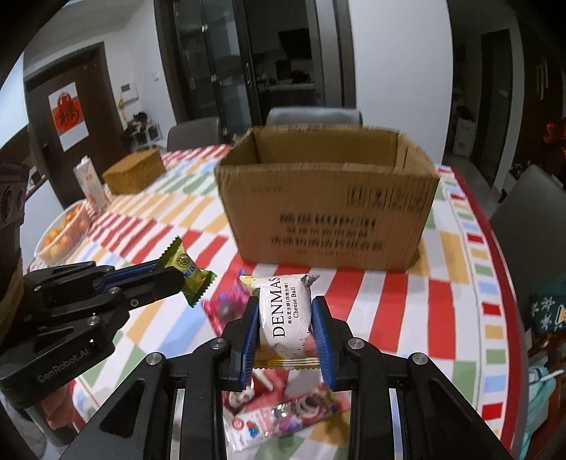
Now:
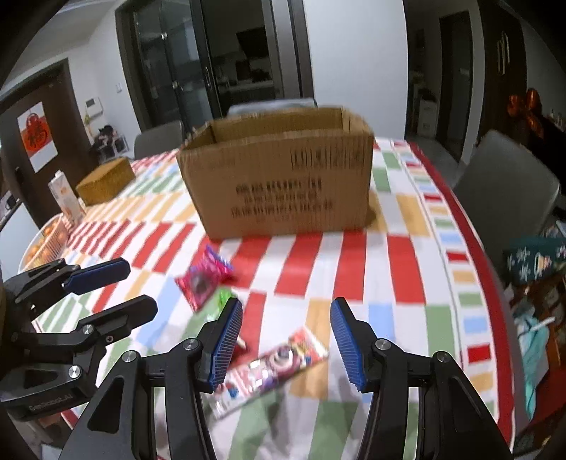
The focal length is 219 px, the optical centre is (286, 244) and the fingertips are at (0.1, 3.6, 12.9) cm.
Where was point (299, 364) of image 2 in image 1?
[325, 413]
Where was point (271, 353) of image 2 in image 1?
[298, 399]
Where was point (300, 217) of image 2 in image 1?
[345, 253]
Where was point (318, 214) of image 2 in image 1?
[365, 253]
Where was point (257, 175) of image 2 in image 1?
[306, 206]
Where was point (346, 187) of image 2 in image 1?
[400, 230]
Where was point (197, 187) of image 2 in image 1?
[235, 207]
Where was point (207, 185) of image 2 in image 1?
[247, 207]
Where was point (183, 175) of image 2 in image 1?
[220, 190]
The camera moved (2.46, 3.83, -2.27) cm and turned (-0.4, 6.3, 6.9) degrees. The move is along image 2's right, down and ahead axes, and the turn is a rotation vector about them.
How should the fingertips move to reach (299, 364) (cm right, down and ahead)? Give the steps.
Same point in image 1: (325, 413)
Lens distortion: too large to triangulate
Depth by eye ≈ 18.2 cm
Right of the camera ≈ 1.3 cm
Down from the camera ≈ 11.3 cm
Offset = (right, down, depth) - fingertips = (1.3, 11.3, 18.2) - (0.1, 3.6, 12.9) = (1.2, 7.7, 5.3) cm
Would the fingertips close on that exact spot? no
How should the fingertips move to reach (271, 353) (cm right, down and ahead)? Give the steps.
Same point in image 1: (298, 399)
Lens distortion: too large to triangulate
Depth by eye ≈ 19.1 cm
Right of the camera ≈ -1.4 cm
Down from the camera ≈ 10.5 cm
Offset = (right, down, depth) - fingertips = (-1.4, 10.5, 19.1) - (0.1, 3.6, 12.9) = (-1.5, 6.9, 6.2) cm
Would the fingertips close on that exact spot? no
